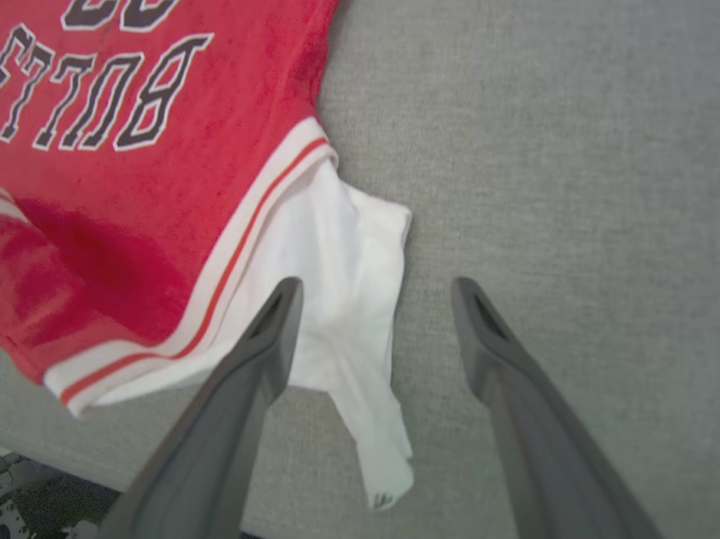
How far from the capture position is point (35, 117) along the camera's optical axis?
204mm

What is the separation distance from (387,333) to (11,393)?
0.186 meters

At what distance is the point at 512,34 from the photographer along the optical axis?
15.6 centimetres

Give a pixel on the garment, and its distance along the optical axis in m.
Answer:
[113, 195], 0.180 m

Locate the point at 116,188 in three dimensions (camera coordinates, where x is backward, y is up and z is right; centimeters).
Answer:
(-18.0, 3.9, -11.7)

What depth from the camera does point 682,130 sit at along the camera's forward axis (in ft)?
0.433

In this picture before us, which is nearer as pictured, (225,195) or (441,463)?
(441,463)

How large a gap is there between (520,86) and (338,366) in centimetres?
13.3

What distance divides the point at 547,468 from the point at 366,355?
0.262ft

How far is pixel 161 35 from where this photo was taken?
0.198m

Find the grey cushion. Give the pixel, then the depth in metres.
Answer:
(648, 149), 0.133 metres

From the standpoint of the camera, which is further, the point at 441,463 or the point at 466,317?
the point at 441,463

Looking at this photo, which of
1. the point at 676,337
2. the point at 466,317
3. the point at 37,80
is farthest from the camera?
the point at 37,80

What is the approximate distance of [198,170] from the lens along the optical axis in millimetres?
171

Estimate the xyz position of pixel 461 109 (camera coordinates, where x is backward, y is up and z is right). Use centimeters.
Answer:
(-15.2, 6.6, 4.2)

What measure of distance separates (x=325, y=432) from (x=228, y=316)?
0.059m

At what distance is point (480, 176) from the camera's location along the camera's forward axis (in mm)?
144

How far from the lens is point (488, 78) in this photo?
15.2 centimetres

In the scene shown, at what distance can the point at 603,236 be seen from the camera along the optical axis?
13.0cm
